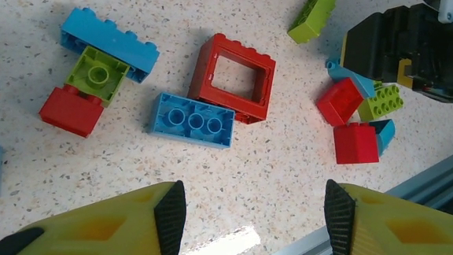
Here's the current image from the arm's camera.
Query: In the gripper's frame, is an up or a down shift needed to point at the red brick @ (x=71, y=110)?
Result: down
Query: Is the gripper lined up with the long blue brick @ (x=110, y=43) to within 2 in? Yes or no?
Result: no
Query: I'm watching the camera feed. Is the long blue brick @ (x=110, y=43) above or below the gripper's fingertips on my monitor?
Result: above
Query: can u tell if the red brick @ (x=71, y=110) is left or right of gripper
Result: left
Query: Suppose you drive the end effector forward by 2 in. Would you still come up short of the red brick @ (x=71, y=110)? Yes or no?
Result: yes
